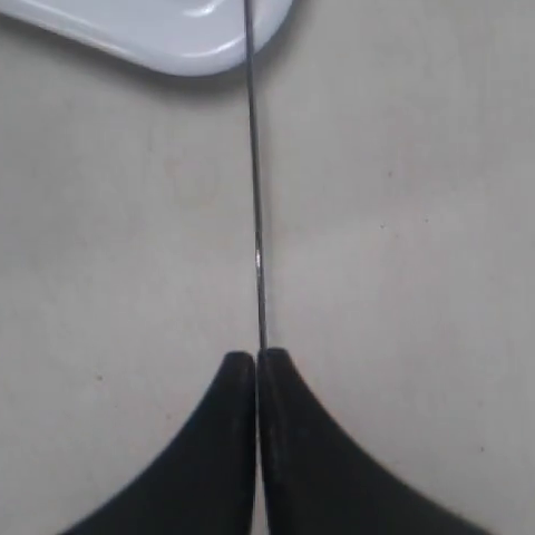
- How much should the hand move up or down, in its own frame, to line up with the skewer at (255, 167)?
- up by 1.4 in
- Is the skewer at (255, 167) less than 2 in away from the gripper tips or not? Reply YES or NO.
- NO
